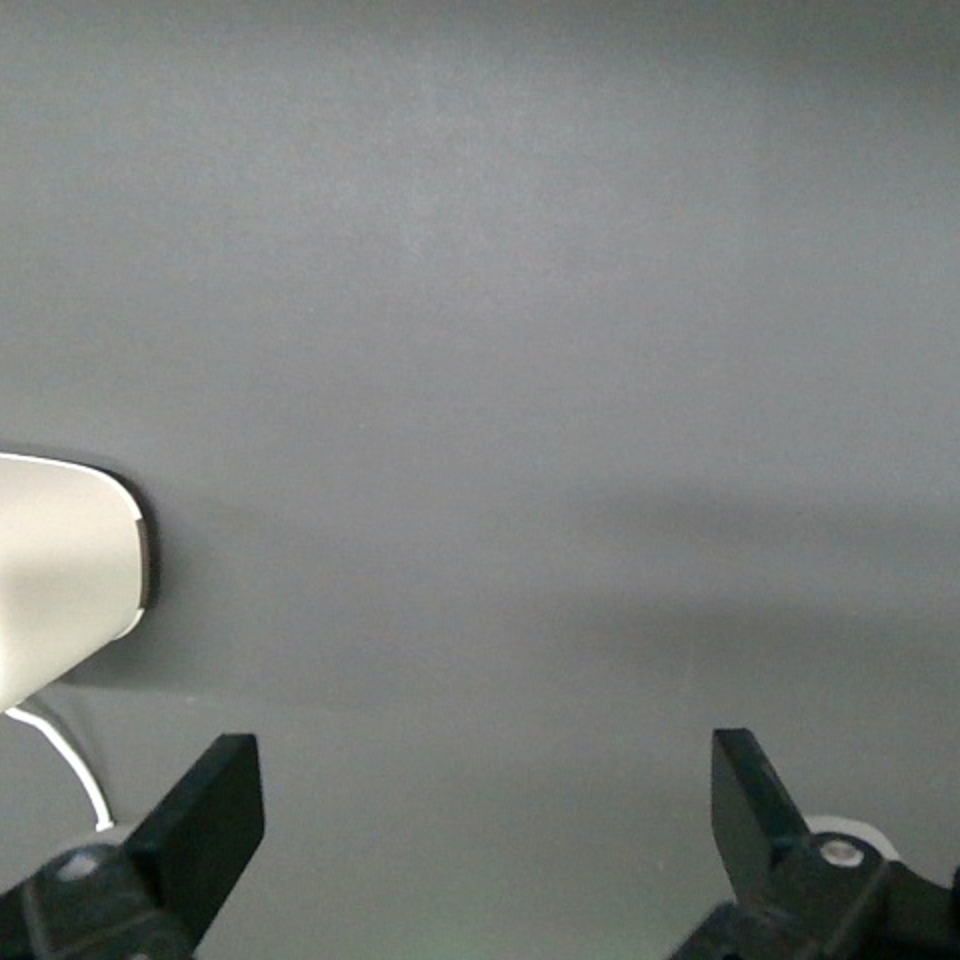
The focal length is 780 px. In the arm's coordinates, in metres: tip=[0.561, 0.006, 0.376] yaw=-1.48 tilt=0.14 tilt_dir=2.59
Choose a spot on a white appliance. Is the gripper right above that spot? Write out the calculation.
White appliance: at (5, 581)
Spot straight below the gripper: (569, 469)
Error right in the image ≈ -0.305 m
Error up in the image ≈ -0.035 m
Image right, in the arm's axes = (cos(yaw), sin(yaw)) = (cos(-1.48), sin(-1.48)) = (0.091, -0.996)
Image up, in the arm's axes = (-sin(yaw), cos(yaw)) = (0.996, 0.091)
Move = error right × image right + error up × image up = -0.305 × (0.091, -0.996) + (-0.035) × (0.996, 0.091) = (-0.063, 0.301) m
Target = tip + move = (0.561, 0.006) + (-0.063, 0.301) = (0.498, 0.307) m
Distance to move = √((-0.063)² + 0.301²) = 0.308 m
Lined up (within 0.02 m)? 0.308 ≥ 0.02, so no
